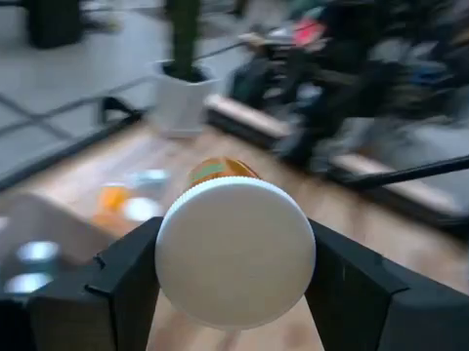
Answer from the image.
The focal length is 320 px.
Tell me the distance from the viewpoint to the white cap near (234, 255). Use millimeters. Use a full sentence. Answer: The depth of the white cap near (234, 255) is 86 millimeters.
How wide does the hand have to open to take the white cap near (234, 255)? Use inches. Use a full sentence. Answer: The physical width of the white cap near (234, 255) comes out to 1.7 inches.
